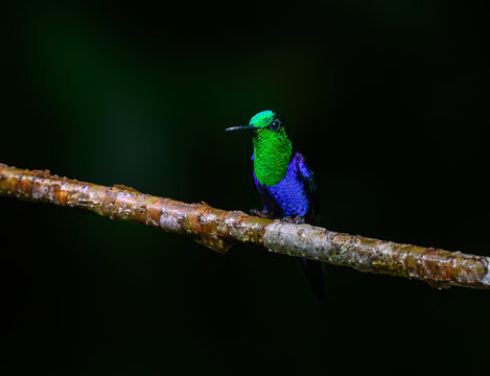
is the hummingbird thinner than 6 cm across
yes
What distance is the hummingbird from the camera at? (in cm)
roughly 33.7 cm
